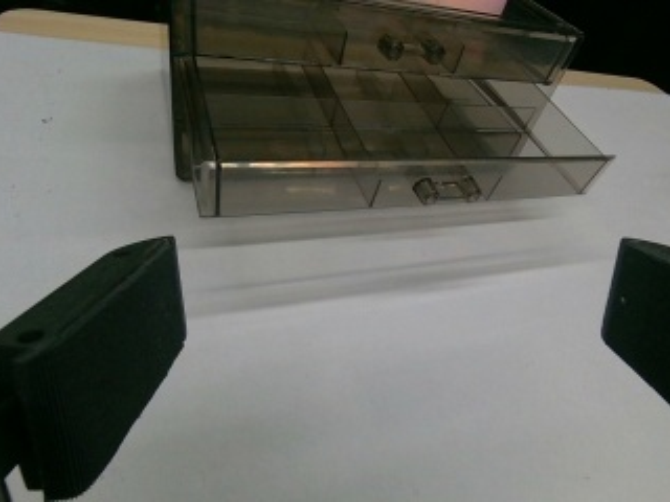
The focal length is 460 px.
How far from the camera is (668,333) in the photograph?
0.078 metres

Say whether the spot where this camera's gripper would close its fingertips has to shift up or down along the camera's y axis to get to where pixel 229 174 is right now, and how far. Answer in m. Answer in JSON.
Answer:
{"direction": "up", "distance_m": 0.038}

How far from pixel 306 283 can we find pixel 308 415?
6.7 centimetres

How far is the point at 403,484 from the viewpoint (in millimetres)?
167

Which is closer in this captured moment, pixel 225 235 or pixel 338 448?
pixel 338 448

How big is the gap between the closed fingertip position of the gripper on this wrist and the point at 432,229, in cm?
17.0

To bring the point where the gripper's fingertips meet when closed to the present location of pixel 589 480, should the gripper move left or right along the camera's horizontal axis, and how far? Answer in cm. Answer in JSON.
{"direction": "right", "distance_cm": 8.9}

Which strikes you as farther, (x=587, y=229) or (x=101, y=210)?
(x=587, y=229)

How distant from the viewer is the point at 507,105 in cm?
31.2

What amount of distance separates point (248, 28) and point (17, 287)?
0.490 feet

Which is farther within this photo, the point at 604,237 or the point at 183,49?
the point at 604,237

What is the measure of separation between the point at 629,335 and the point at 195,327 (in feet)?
0.531

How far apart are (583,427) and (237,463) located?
0.151 m

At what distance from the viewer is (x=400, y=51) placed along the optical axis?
0.786 feet

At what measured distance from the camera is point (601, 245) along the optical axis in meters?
0.300

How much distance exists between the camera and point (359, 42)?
23.0cm

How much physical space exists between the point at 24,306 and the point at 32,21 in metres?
0.422

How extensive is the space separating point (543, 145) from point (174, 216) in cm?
23.4

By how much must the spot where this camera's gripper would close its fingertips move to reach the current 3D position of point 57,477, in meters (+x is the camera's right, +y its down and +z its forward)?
(-0.053, 0.022, -0.051)

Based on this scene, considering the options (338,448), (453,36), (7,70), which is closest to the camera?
(338,448)

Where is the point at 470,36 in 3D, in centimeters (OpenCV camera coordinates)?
(7.5, -11.8, 24.5)

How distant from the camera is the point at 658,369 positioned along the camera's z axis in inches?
3.20

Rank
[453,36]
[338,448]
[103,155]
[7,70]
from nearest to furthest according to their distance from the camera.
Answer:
[338,448], [453,36], [103,155], [7,70]

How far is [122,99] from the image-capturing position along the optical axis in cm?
30.5

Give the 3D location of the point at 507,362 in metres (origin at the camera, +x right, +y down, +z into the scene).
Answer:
(0.084, 0.054, 0.215)

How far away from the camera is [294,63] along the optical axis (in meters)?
0.232

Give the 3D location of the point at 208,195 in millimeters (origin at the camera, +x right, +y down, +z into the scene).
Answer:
(-52, -23, 193)
